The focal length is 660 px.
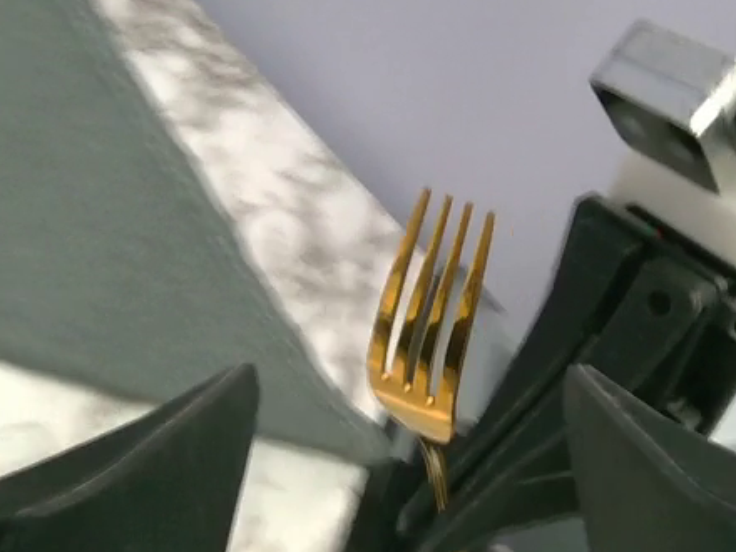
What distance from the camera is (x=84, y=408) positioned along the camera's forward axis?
0.41 meters

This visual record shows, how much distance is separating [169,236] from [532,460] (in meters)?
0.37

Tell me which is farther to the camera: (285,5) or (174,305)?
(285,5)

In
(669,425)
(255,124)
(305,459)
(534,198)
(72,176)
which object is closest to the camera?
(669,425)

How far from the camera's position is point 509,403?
215mm

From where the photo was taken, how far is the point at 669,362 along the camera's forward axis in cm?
19.4

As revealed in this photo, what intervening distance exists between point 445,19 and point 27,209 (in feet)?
1.32

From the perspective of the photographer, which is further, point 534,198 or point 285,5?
point 534,198

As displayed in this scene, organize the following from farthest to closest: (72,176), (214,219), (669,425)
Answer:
(214,219) → (72,176) → (669,425)

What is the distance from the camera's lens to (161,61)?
589 mm

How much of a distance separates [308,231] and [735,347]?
1.562 feet

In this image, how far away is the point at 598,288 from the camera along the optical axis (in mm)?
204

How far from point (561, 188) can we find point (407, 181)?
172mm

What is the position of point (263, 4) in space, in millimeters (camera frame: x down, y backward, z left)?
(-269, -670, 102)

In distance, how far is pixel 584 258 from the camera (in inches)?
8.23

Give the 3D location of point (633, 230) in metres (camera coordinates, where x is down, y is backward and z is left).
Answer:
(-0.015, -0.204, -0.085)

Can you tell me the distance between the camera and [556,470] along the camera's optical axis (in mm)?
214

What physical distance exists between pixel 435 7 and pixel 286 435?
41.6cm

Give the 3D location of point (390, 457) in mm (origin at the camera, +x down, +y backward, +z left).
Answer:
(160, -573, -20)

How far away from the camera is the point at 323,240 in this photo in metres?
0.65

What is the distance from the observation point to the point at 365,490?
1.775 ft

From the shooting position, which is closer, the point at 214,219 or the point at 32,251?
the point at 32,251

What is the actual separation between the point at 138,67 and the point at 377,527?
424 millimetres
